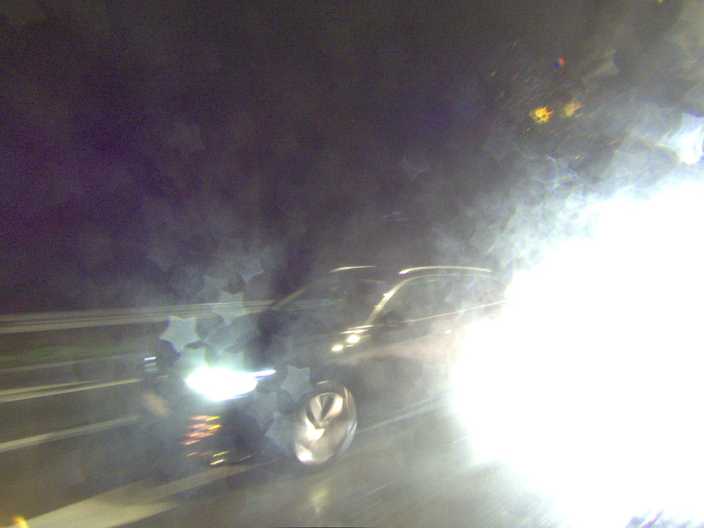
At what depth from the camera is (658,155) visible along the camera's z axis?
40217 millimetres

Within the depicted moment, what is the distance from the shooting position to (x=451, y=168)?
87.2 ft

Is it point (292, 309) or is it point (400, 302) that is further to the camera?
point (400, 302)

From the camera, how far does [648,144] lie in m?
35.6

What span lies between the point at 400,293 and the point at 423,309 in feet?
0.96

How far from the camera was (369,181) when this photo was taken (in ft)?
64.0

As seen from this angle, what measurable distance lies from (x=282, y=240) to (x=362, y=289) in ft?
44.6

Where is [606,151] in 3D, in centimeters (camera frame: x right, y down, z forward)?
(2077, -893, 3706)

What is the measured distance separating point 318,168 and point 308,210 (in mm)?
2065

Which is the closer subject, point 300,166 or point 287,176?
point 300,166

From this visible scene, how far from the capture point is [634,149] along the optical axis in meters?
33.7

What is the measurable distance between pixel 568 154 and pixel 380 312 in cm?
3357

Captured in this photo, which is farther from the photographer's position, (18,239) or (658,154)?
(658,154)

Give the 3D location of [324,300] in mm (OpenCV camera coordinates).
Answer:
(-266, 331, 4089)

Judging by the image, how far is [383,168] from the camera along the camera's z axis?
654 inches

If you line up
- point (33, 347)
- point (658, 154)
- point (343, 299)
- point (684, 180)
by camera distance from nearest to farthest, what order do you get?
1. point (343, 299)
2. point (33, 347)
3. point (658, 154)
4. point (684, 180)

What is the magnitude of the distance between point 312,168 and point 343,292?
1608cm

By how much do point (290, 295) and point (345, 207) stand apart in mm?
15722

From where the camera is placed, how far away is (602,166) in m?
37.1

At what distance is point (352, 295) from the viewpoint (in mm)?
3941

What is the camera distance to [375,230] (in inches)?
721

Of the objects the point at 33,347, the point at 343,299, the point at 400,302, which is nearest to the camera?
the point at 343,299

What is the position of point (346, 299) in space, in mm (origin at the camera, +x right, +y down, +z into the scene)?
(-54, 305, 3898)
